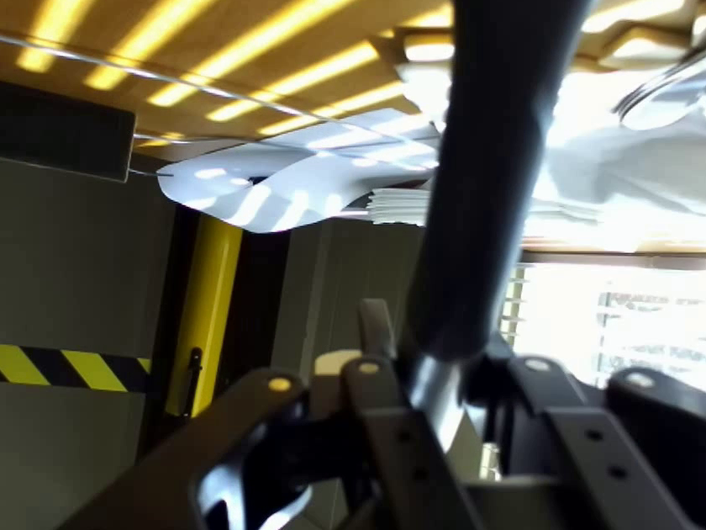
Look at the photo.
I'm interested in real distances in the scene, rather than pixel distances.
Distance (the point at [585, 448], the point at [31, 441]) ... 78 inches
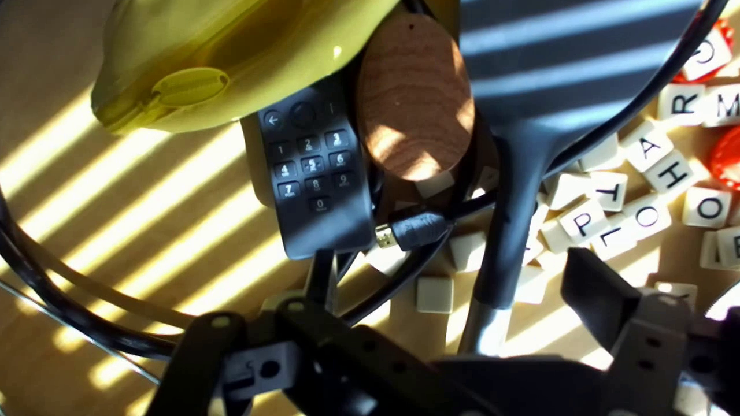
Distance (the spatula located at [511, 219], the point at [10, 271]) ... 11 inches
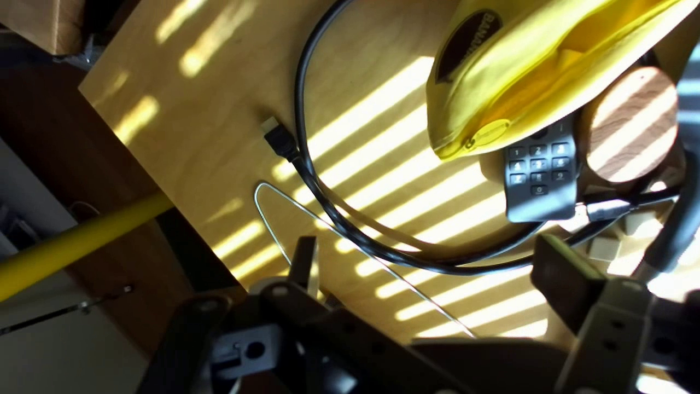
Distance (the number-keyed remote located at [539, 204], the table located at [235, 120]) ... 10 inches
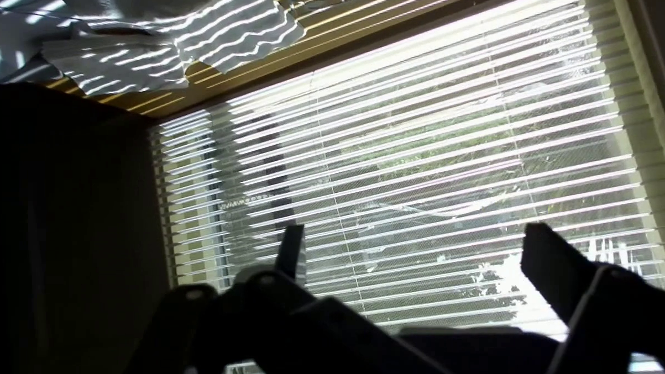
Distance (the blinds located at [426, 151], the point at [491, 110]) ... 5 inches
